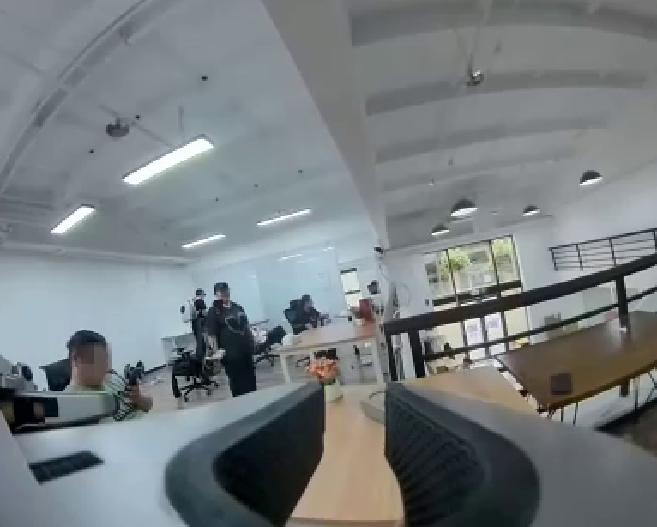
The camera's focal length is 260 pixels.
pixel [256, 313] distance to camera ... 19 feet.
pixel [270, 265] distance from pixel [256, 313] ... 4 feet.
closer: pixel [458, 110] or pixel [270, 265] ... Pixel [458, 110].
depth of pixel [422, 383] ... 3 feet.
